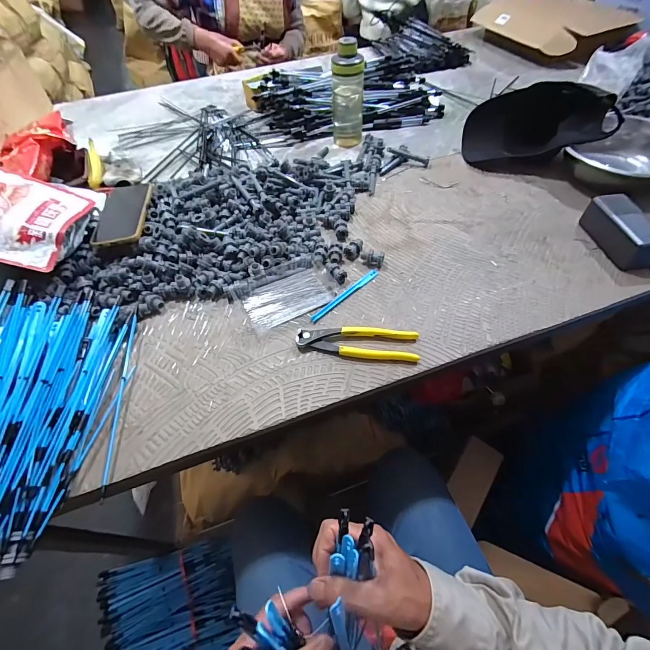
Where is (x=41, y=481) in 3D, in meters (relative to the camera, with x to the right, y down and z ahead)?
(-0.294, 0.163, 0.352)

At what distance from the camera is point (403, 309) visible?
50.0 cm

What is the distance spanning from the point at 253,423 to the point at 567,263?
531mm

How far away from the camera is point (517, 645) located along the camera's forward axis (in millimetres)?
262

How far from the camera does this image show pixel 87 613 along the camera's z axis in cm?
88.8

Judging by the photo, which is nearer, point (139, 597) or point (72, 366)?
point (72, 366)

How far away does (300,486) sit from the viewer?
92.1 centimetres

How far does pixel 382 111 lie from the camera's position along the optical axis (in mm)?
803

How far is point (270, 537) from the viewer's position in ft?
1.62

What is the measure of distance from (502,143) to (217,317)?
0.68 m

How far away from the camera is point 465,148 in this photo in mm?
743

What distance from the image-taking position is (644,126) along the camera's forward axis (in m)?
0.61

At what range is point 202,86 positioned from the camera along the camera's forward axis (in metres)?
0.99

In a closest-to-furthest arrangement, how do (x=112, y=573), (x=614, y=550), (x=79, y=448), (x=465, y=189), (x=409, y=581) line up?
1. (x=409, y=581)
2. (x=79, y=448)
3. (x=614, y=550)
4. (x=465, y=189)
5. (x=112, y=573)

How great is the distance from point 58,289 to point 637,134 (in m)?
1.03

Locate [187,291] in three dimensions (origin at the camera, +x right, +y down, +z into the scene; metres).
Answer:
(-0.215, -0.051, 0.533)

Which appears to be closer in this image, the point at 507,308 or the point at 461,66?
the point at 507,308

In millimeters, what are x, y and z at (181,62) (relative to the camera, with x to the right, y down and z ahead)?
(-759, -1385, 1813)

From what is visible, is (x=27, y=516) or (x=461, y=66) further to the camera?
(x=461, y=66)

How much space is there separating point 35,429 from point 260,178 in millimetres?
513

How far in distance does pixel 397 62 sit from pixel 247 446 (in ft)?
3.21

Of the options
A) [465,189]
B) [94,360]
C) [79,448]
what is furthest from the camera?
[465,189]

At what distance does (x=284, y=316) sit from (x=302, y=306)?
3.2cm
